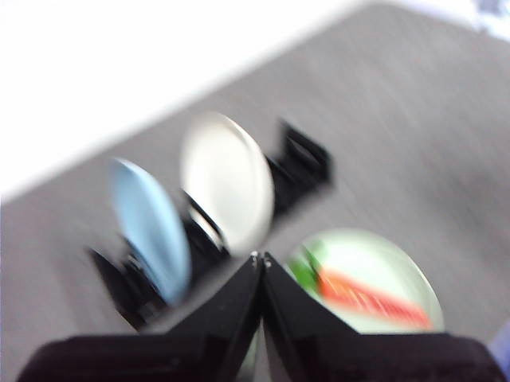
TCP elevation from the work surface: 387 millimetres
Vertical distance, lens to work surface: 504 millimetres
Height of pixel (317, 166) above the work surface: 49 millimetres
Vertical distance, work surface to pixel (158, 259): 39 millimetres
